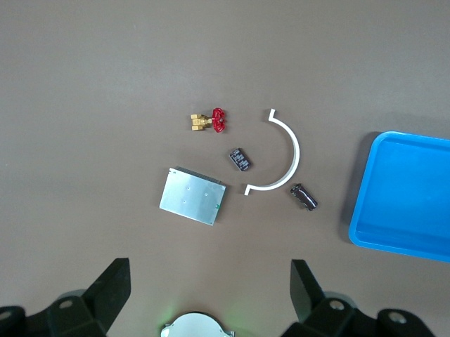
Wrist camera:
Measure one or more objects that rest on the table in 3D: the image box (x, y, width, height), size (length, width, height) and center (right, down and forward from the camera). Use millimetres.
1. black capacitor: [290, 184, 28, 27]; [64, 27, 29]; [177, 62, 613] mm

